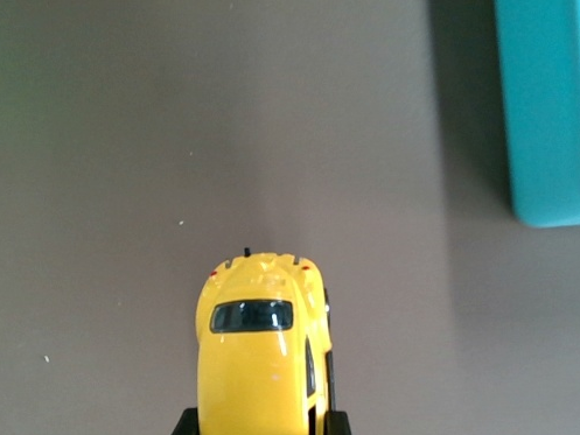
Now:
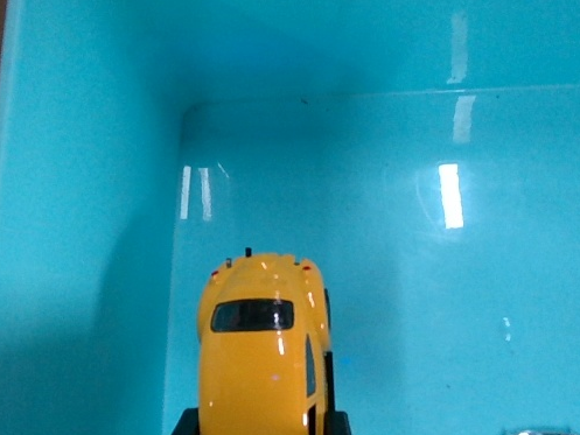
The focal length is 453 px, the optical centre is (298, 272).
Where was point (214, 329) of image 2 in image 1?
moved
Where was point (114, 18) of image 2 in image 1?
out of view
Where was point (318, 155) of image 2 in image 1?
out of view
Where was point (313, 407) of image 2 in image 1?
moved
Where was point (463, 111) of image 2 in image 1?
out of view
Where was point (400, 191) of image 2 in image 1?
out of view
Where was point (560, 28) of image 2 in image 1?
out of view
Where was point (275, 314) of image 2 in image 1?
moved
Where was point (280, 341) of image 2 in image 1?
moved
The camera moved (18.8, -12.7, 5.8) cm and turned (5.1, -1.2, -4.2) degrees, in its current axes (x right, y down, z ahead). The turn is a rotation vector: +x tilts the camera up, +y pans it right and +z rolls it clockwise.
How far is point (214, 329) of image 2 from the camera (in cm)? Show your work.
In image 1: it moved, so can't triangulate
Depth ≈ 13.9 cm
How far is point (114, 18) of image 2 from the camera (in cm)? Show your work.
In image 1: out of view, so can't triangulate
Depth ≈ 16.0 cm
